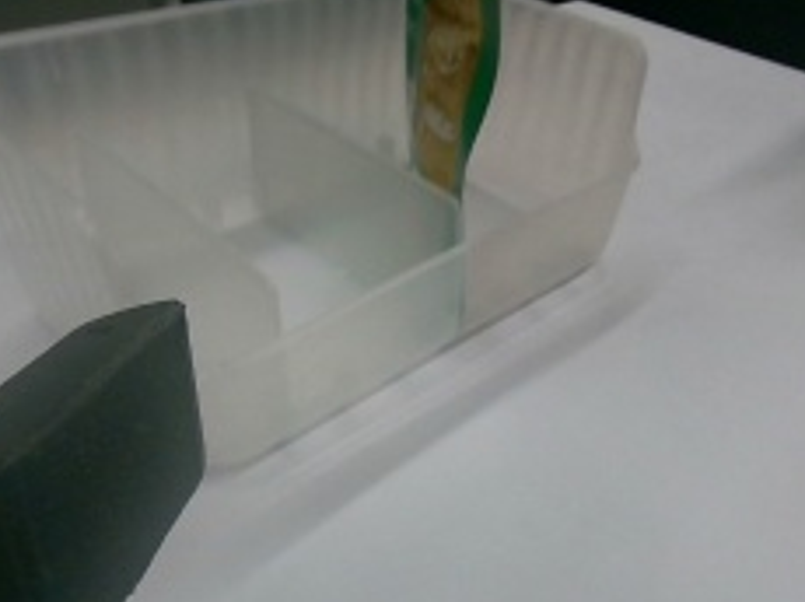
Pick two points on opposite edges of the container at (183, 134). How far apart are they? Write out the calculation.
Physical size ~ 22.5 cm
Edge pixels: (18, 265), (630, 169)
Size in pixels = sqrt((630 - 18)**2 + (265 - 169)**2) = 619 px
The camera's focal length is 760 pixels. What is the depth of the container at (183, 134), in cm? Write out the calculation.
Distance = focal length * physical size / size in pixels = 760 * 22.5 / 619 = 27.6 cm
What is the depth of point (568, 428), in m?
0.268
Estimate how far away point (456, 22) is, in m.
0.236
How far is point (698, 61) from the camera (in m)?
0.585
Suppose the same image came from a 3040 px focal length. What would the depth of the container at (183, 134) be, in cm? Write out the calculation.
Distance = focal length * physical size / size in pixels = 3040 * 22.5 / 619 = 110.5 cm
